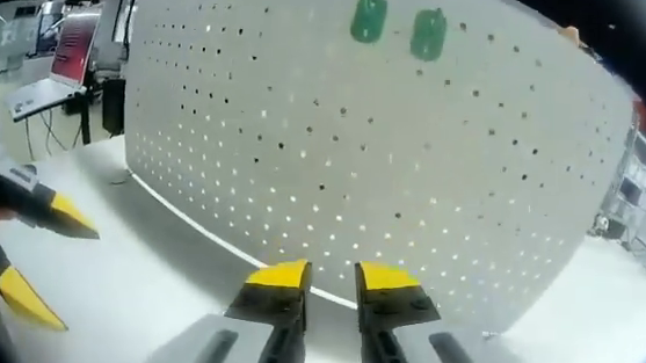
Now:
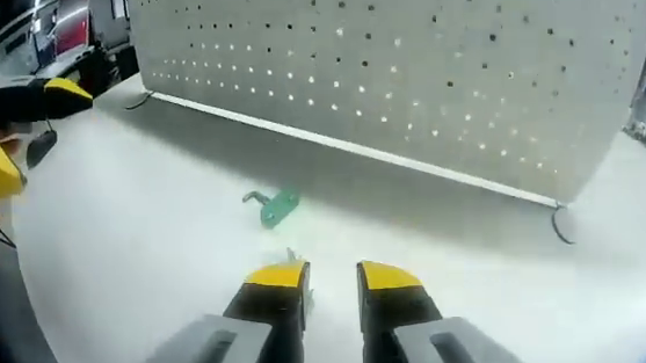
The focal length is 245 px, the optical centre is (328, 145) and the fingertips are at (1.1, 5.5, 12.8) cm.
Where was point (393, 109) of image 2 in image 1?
[365, 239]
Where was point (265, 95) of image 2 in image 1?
[242, 217]
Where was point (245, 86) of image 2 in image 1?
[225, 203]
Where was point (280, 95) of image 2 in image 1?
[257, 222]
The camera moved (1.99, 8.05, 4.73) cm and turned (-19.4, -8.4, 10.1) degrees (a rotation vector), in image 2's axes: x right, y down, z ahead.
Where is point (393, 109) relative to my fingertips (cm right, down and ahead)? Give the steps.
Same point in image 1: (365, 239)
Lens distortion: too large to triangulate
Estimated depth ≈ 22.4 cm
Right of the camera ≈ 6.1 cm
Down from the camera ≈ -3.4 cm
Offset = (right, down, depth) - fingertips = (6.1, -3.4, 22.4) - (1.1, 5.5, 12.8) = (5.0, -8.9, 9.6) cm
Would closing now pinch that exact spot? no
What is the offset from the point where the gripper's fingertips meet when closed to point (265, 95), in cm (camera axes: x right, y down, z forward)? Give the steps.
Same point in image 1: (242, 217)
Lens distortion: too large to triangulate
Estimated depth ≈ 27.2 cm
Right of the camera ≈ -7.4 cm
Down from the camera ≈ -5.8 cm
Offset = (right, down, depth) - fingertips = (-7.4, -5.8, 27.2) - (1.1, 5.5, 12.8) = (-8.5, -11.3, 14.4) cm
Would closing now pinch that exact spot? no
